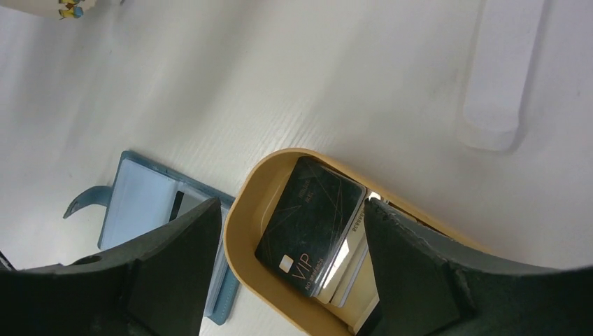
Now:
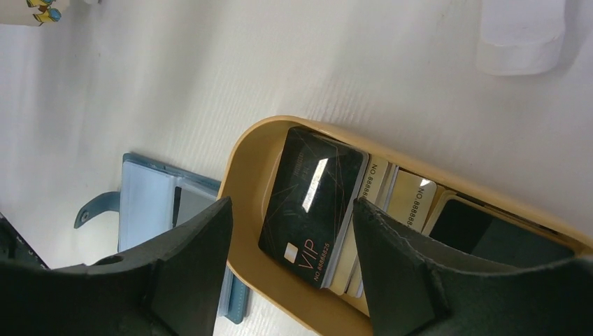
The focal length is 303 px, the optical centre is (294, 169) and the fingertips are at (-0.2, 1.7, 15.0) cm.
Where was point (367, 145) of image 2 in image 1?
[367, 182]
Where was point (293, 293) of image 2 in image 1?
[286, 299]
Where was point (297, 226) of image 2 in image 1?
[295, 241]
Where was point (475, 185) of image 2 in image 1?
[446, 225]
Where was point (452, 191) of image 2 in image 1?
[428, 227]
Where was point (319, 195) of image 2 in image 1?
[320, 217]
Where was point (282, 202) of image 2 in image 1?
[283, 219]
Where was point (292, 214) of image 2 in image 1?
[292, 230]
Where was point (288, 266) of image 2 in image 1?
[281, 275]
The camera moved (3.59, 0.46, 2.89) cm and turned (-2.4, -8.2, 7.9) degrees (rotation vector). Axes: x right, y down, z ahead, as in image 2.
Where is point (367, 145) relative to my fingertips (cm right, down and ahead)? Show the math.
Match in image 1: (367, 182)
Lens distortion: small
Without the rotation = (367, 182) rotated by (2.4, 8.2, -7.9) degrees = (415, 156)
Parallax in x = 415 - 367 = 48 px
Pixels from centre = 415 - 294 = 121 px
Depth = (focal length · move right - pixels from centre · move ahead) / parallax = (303 · 3.59 - 121 · 2.89) / 48 = (1087.77 - 349.69) / 48 = 738.08 / 48 = 15.4 cm
Right of the camera = (x - centre x) · depth / focal length = (367 - 294) · 15.4 / 303 = 3.7 cm
Down from the camera = (y - centre y) · depth / focal length = (145 - 169) · 15.4 / 303 = -1.2 cm
Offset = (right, down, depth) - fingertips = (3.7, -1.2, 15.4) - (-0.2, 1.7, 15.0) = (3.9, -2.9, 0.4) cm
Between the fingers? no
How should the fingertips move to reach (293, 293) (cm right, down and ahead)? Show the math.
Match in image 1: (286, 299)
Lens distortion: small
Without the rotation = (286, 299) rotated by (2.4, 8.2, -7.9) degrees = (346, 282)
Parallax in x = 346 - 293 = 53 px
Pixels from centre = 346 - 294 = 52 px
Depth = (focal length · move right - pixels from centre · move ahead) / parallax = (303 · 3.59 - 52 · 2.89) / 53 = (1087.77 - 150.28) / 53 = 937.49 / 53 = 17.7 cm
Right of the camera = (x - centre x) · depth / focal length = (293 - 294) · 17.7 / 303 = -0.1 cm
Down from the camera = (y - centre y) · depth / focal length = (293 - 169) · 17.7 / 303 = 7.2 cm
Offset = (right, down, depth) - fingertips = (-0.1, 7.2, 17.7) - (-0.2, 1.7, 15.0) = (0.1, 5.5, 2.7) cm
Between the fingers? no
